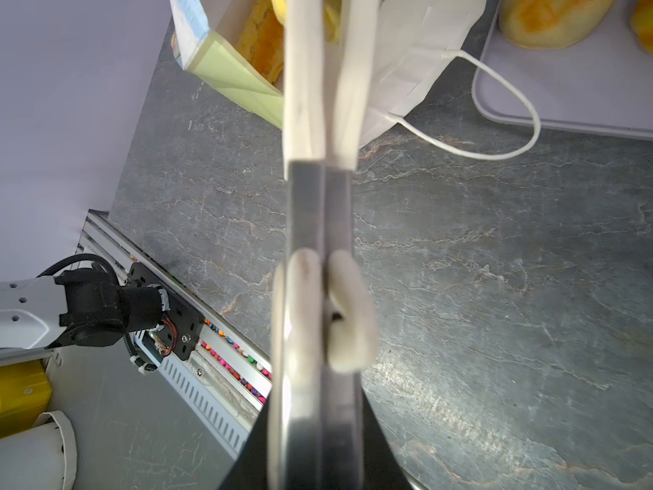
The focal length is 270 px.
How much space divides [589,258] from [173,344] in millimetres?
500

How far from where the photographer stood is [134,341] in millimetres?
478

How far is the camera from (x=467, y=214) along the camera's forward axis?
0.270 meters

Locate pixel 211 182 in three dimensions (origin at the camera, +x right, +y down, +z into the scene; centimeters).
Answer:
(-18.4, -9.4, 42.6)

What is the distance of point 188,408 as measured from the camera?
40.6 cm

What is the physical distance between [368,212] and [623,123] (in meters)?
0.215

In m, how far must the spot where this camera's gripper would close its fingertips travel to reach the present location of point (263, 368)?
0.297

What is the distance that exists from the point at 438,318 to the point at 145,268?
474 mm

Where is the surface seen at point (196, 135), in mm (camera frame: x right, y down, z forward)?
(-222, -175, 452)

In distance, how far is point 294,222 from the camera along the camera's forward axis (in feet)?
0.203

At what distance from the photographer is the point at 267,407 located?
0.075m

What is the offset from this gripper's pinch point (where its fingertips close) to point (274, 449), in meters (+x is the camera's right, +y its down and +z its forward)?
(-0.005, -0.008, -0.038)

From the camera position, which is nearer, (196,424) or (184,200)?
(196,424)

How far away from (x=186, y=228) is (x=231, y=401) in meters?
0.256

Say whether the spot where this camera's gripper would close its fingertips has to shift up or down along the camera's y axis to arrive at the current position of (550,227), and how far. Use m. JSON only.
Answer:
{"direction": "up", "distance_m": 0.062}

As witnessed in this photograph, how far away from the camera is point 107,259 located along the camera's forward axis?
538mm

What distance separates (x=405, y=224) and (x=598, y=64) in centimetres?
19.7

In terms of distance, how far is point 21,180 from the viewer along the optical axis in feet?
1.599

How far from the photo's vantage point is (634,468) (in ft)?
0.703

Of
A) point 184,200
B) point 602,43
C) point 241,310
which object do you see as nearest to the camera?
point 602,43

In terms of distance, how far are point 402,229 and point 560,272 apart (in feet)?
0.436

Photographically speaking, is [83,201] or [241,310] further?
[83,201]

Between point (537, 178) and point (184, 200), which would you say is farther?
point (184, 200)

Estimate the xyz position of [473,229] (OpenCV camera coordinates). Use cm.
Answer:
(13.9, -1.5, 26.8)

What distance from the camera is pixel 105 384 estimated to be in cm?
50.0

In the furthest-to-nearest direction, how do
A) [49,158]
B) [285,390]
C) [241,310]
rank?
[49,158] > [241,310] > [285,390]

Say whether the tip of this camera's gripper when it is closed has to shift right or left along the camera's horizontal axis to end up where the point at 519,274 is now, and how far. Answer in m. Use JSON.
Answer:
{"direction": "right", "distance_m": 0.174}
